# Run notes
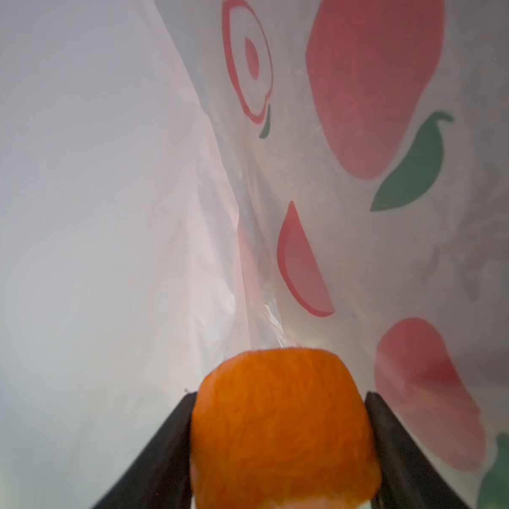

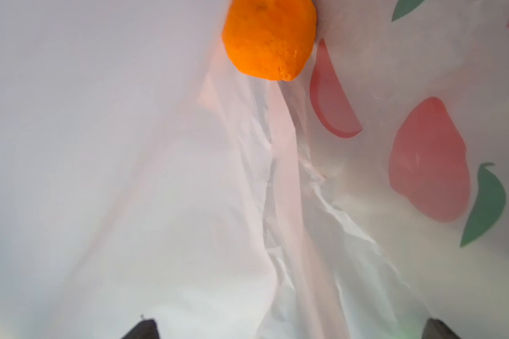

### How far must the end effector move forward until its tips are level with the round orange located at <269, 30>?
12.2 cm.

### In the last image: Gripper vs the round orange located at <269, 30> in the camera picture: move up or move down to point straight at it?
Direction: up.

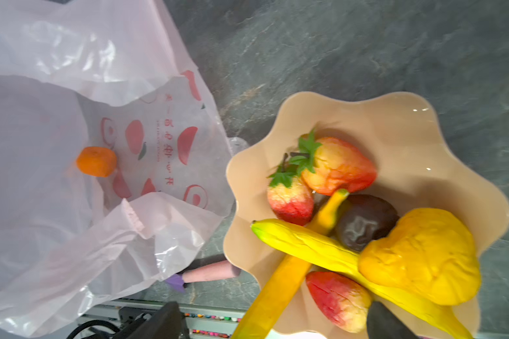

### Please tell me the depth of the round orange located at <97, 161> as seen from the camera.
38.7 cm from the camera.

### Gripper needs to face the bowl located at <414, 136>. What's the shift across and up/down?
12.3 cm right and 4.1 cm up.

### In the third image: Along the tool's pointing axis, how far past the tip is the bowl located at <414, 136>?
Around 12.4 cm to go.

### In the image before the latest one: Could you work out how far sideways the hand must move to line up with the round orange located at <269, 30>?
0.8 cm left to line up with the round orange located at <269, 30>.

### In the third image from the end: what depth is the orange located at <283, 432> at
That's 7.2 cm.

